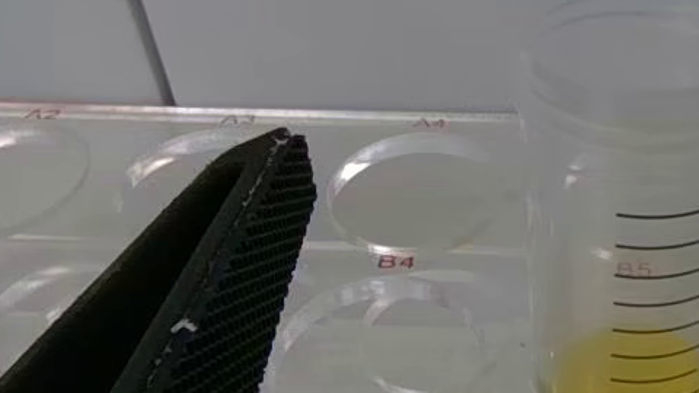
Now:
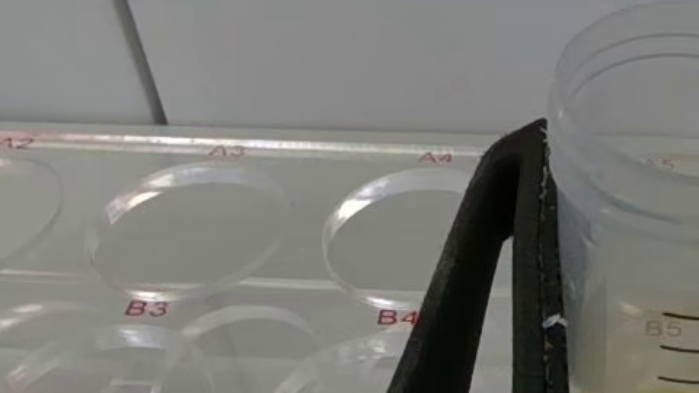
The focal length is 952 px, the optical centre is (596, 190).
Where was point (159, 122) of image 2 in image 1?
[168, 104]
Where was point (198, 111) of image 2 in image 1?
[205, 95]
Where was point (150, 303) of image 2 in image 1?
hidden
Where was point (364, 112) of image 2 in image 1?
[363, 85]
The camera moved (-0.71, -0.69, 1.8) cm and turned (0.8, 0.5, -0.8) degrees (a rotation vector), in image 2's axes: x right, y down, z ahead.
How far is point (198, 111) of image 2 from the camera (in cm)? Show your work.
Same point in image 1: (205, 95)
Lens distortion: small
Corrected for the turn = (205, 95) rotated by (-0.8, -0.5, 0.8) degrees = (197, 103)
Parallax in y = 103 - 111 = -8 px, too small to triangulate
Depth by eye ~ 28.3 cm
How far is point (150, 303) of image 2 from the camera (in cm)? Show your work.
Same point in image 1: hidden, so can't triangulate
Depth by eye ~ 21.6 cm
